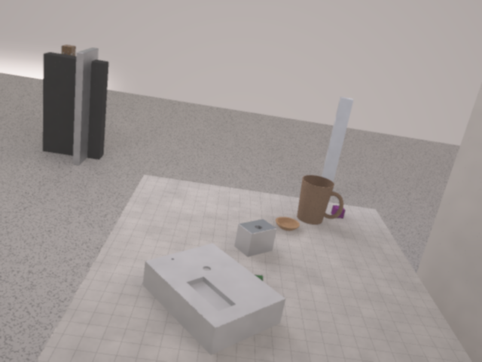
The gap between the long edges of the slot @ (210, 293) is 3.3 centimetres.
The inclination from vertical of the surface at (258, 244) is 0 degrees.
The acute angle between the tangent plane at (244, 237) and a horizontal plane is 90 degrees.
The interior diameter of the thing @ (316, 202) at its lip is 7.3 centimetres.
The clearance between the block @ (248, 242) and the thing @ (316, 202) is 16.2 centimetres.
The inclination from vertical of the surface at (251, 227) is 90 degrees.
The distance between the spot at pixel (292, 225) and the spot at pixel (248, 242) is 19.7 centimetres.
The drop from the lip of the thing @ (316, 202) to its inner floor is 9.7 centimetres.
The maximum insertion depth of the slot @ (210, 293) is 0.9 centimetres.
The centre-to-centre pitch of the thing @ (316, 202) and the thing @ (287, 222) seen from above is 9.1 centimetres.
